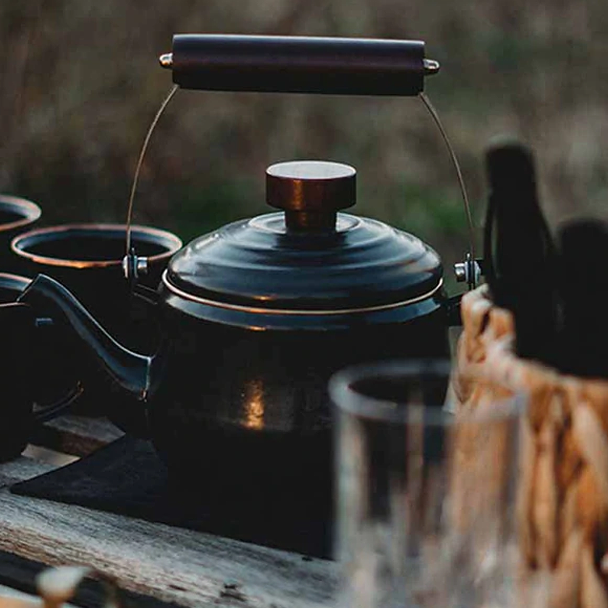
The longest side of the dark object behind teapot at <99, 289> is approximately 112 millimetres.
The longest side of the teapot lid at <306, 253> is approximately 120 millimetres.
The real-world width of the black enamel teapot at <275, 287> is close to 209 millimetres.
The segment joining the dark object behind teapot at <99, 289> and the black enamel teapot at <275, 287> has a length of 184 millimetres.
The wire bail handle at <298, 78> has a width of 141 millimetres.
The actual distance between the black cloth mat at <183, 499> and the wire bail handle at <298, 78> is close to 206 millimetres.
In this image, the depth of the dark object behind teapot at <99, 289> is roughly 995 millimetres.
